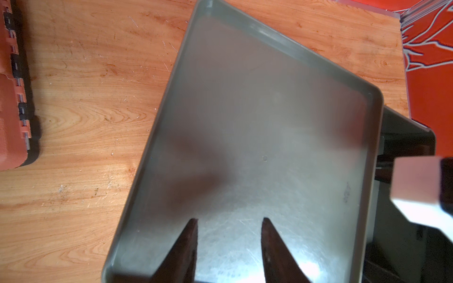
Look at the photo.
Estimate the camera's range to the metal tray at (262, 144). Report lengths in millimeters. Roughly is fine. Answer: 131 millimeters.
How far do the fingertips need to slide left or right to match up with the metal tray (millimeters)? Roughly is fine. Answer: 28 millimeters to the right.
